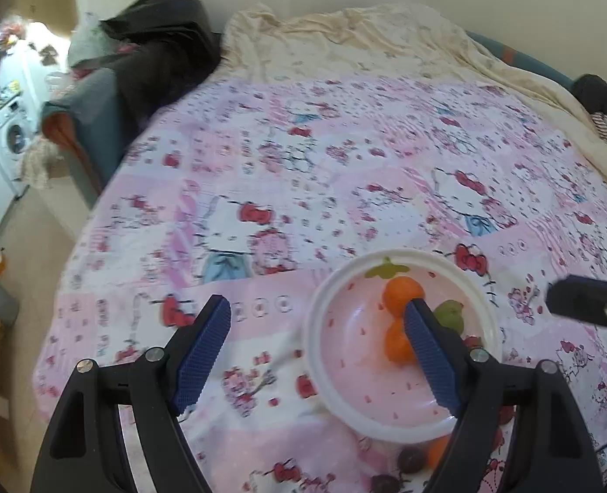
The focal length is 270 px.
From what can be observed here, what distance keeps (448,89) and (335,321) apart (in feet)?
2.67

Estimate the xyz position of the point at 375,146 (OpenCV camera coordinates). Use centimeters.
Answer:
(12.0, -16.7, 42.0)

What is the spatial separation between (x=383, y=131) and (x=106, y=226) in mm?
472

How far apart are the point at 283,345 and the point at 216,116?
43.6 cm

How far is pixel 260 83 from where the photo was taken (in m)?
0.68

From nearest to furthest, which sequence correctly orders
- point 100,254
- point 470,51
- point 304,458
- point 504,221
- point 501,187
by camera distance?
point 304,458, point 100,254, point 504,221, point 501,187, point 470,51

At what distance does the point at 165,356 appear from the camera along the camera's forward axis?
7.3 cm

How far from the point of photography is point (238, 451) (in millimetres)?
165

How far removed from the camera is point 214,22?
2.974ft

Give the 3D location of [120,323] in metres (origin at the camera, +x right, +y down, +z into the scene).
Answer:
(-0.186, 0.081, 0.220)

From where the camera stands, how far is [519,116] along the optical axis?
0.53 metres

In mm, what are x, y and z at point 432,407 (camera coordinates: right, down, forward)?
(114, 150, 193)

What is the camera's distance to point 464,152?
40.6 centimetres

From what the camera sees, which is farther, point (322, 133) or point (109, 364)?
point (322, 133)

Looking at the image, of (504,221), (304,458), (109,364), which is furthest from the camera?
(504,221)

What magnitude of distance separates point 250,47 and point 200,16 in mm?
273

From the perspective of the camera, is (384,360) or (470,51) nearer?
(384,360)

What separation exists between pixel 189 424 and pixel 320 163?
374mm

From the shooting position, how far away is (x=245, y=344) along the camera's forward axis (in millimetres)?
236

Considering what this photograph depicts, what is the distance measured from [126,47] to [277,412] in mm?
1123

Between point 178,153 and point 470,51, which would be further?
point 470,51

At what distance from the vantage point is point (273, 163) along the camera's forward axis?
15.35 inches

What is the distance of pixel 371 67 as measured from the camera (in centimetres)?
76.6
